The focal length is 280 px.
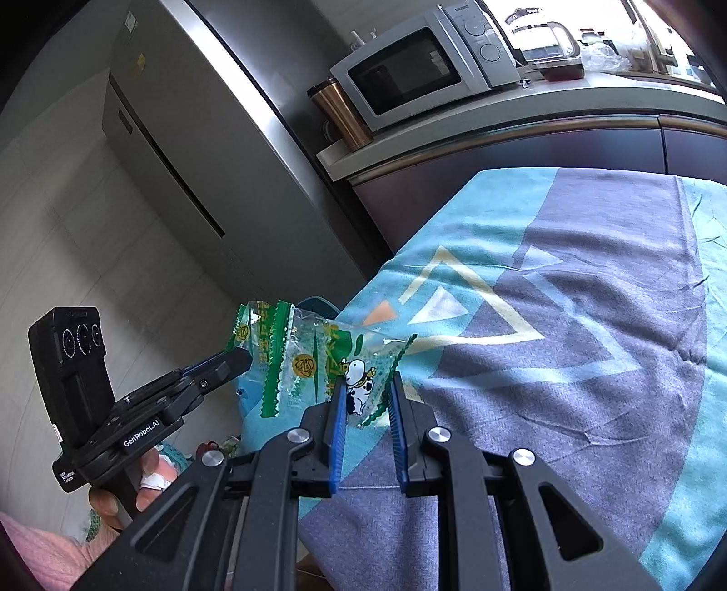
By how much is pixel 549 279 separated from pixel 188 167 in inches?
38.24

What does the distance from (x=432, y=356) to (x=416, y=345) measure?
0.054ft

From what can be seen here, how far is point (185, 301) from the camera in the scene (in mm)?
1154

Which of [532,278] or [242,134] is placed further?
[242,134]

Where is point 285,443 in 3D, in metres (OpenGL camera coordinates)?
(-0.023, -0.038, -0.073)

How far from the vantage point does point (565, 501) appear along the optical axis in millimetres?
44

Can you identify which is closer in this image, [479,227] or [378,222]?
[479,227]

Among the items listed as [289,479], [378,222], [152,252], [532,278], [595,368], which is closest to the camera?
[289,479]

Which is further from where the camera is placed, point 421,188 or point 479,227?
point 421,188

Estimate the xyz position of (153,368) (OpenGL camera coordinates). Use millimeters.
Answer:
(-994, -248, -1015)

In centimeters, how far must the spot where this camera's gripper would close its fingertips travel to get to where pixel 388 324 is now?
10.2

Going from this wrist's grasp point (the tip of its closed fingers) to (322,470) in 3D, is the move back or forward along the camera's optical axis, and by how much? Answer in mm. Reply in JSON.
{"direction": "back", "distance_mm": 63}

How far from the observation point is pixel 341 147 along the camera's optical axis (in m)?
0.632

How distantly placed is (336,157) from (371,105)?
20.2 cm

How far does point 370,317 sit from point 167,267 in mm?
1283

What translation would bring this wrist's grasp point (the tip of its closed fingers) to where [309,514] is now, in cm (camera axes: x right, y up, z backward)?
(-3.6, -8.9, -1.2)

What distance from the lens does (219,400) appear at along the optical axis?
1267 millimetres

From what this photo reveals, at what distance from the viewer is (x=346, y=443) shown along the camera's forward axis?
0.169m

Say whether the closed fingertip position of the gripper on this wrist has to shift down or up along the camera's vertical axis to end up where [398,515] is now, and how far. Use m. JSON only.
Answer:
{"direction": "down", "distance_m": 0.069}

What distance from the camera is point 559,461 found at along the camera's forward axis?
0.094 m

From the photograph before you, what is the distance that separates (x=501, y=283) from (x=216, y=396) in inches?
56.78

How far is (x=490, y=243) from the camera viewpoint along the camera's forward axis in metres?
0.225

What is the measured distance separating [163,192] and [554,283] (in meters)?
1.266

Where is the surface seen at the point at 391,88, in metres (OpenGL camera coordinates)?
(0.068, 0.586, -0.543)

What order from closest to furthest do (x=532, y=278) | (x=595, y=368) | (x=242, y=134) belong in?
1. (x=595, y=368)
2. (x=532, y=278)
3. (x=242, y=134)

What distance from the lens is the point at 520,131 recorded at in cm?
35.3

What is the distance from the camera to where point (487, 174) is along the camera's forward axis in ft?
1.062
